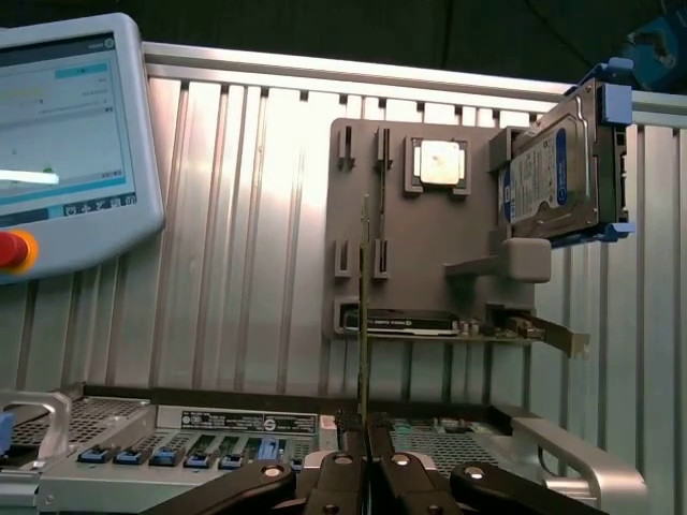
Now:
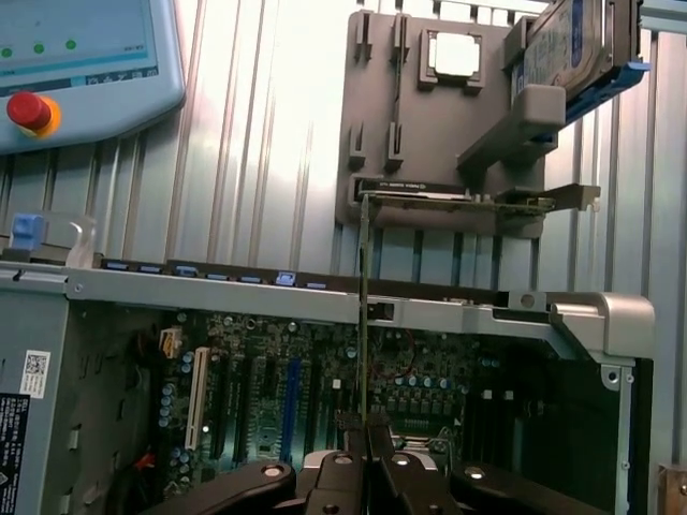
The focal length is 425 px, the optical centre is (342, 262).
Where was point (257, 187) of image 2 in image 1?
[241, 303]
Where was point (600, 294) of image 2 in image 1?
[590, 467]
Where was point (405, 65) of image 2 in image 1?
[389, 174]
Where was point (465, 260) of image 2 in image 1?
[456, 366]
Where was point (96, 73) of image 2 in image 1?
[73, 201]
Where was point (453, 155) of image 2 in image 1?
[441, 263]
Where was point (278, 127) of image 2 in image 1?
[262, 239]
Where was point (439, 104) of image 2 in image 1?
[425, 212]
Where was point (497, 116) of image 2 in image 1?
[485, 221]
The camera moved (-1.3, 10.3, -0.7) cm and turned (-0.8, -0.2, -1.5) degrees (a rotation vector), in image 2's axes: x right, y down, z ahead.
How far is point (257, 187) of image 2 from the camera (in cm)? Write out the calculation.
In image 1: (241, 303)
Lens distortion: small
Corrected for the turn = (241, 303) rotated by (0.8, 0.2, 1.5) degrees = (242, 294)
Disparity in y = 294 - 187 = 107 px
Pixels from centre = 294 - 262 = 32 px
Depth = (focal length × move down - pixels from centre × move ahead) / disparity = (425 × 10.3 - 32 × (-0.7)) / 107 = (4377.5 - (-22.4)) / 107 = 4399.9 / 107 = 41.1 cm
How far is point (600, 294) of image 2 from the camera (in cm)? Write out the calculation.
In image 1: (590, 467)
Lens distortion: small
Corrected for the turn = (590, 467) rotated by (0.8, 0.2, 1.5) degrees = (585, 467)
Disparity in y = 467 - 294 = 173 px
Pixels from centre = 467 - 262 = 205 px
Depth = (focal length × move down - pixels from centre × move ahead) / disparity = (425 × 10.3 - 205 × (-0.7)) / 173 = (4377.5 - (-143.5)) / 173 = 4521 / 173 = 26.1 cm
